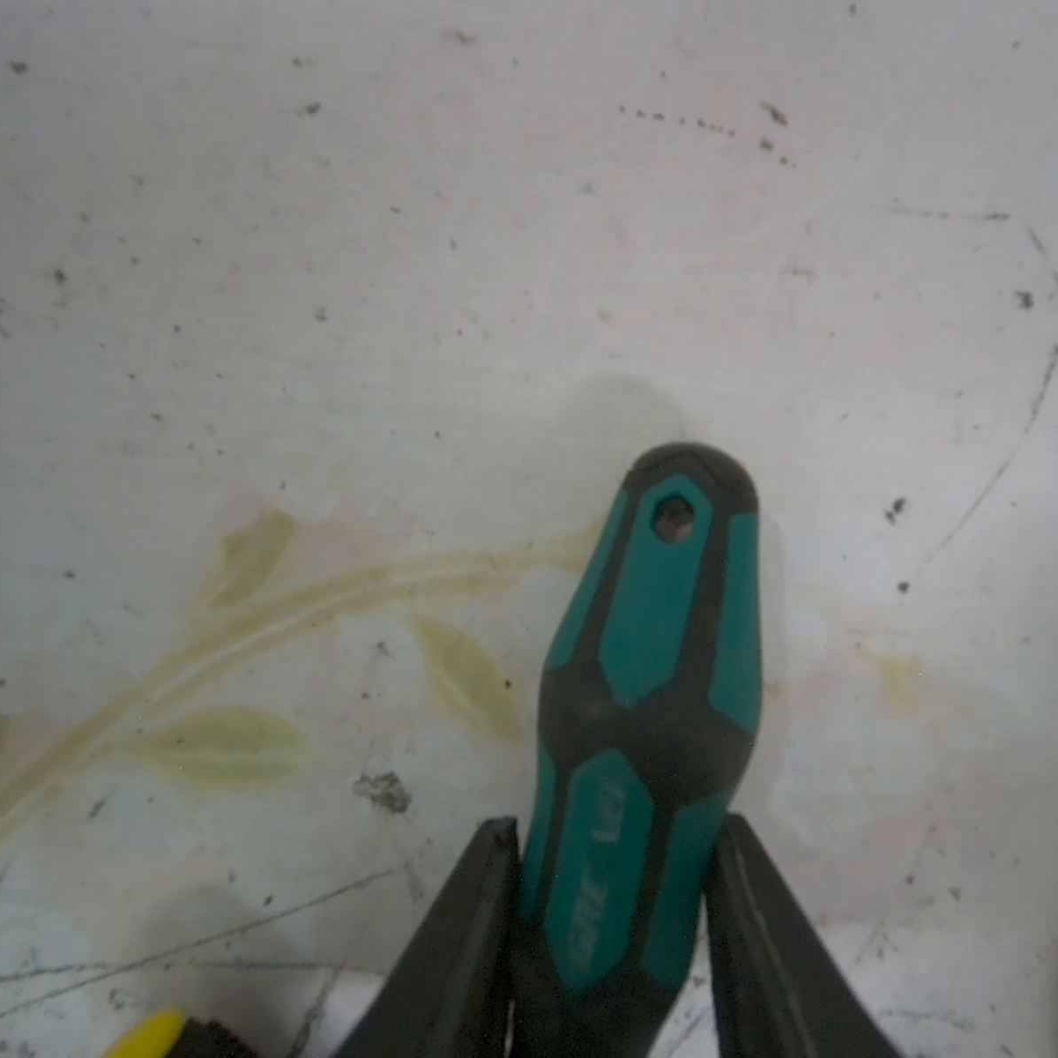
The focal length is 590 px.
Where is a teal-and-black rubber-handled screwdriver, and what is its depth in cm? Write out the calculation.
Location: (654, 666)
Edges: (539, 743), (744, 767)
Size in the image = √((744 − 539)² + (767 − 743)²) = 206 px
Real size ≈ 2.8 cm
Depth = focal length × real size ÷ size in the image = 590 × 2.8 ÷ 206 = 8.0 cm
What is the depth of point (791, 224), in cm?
11.3
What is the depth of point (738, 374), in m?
0.11
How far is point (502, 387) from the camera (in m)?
0.11
